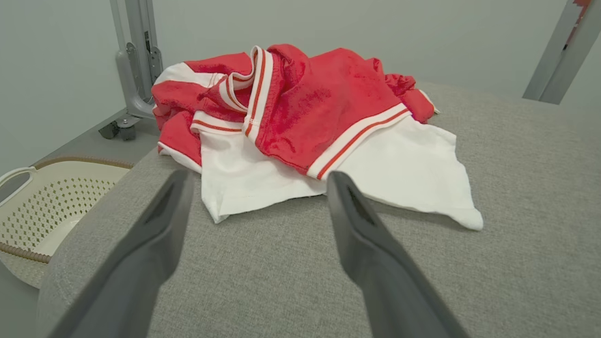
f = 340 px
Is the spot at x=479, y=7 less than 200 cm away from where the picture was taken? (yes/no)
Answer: Yes
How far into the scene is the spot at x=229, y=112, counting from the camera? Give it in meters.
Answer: Approximately 0.315 m
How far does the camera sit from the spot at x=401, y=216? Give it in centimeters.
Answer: Approximately 27.6 cm
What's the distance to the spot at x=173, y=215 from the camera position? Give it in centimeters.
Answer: Approximately 8.1 cm
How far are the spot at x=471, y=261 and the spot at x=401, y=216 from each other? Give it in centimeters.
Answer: Approximately 5.4 cm
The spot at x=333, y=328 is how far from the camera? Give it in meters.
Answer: Approximately 0.207 m
